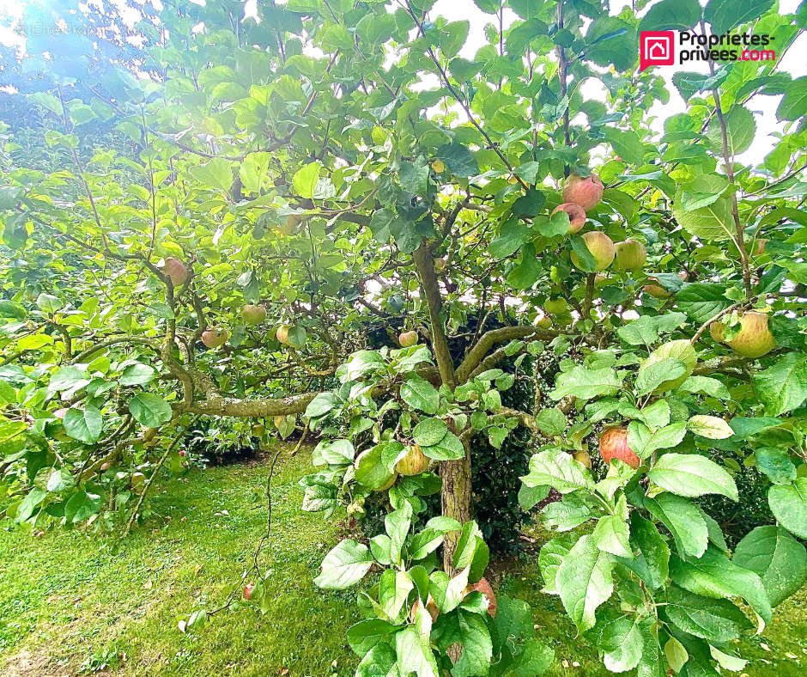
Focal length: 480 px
depth at the unripe apple located at (748, 335): 645 millimeters
depth to the cluster of apples located at (597, 240): 839 millimeters
the green leaf located at (720, 580) or the surface at (260, 37) farther away: the surface at (260, 37)
range offset the surface at (48, 42) behind the surface at (424, 400): 213 millimeters
the surface at (772, 548) depth value: 510 millimeters
